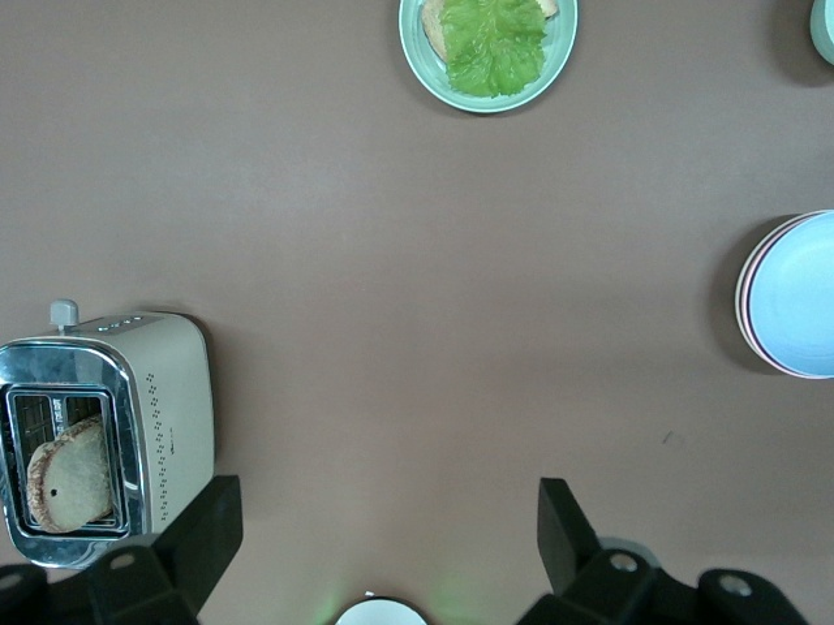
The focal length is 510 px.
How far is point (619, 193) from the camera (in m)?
0.609
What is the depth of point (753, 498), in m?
0.663
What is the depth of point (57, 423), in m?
0.506
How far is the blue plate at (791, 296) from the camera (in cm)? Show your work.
True span ≈ 16.6 cm
Edges: (790, 231), (790, 369)
Span in pixels = 369 - 231 = 138 px
Depth = focal length · true span / span in pixels = 510 · 16.6 / 138 = 61.3 cm
